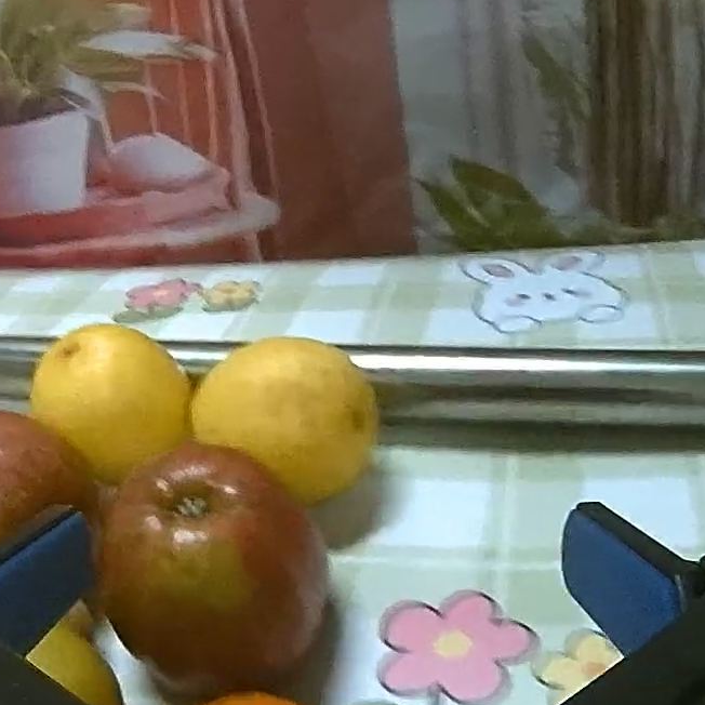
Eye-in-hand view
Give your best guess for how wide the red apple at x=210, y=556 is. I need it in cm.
6.4 cm, roughly.
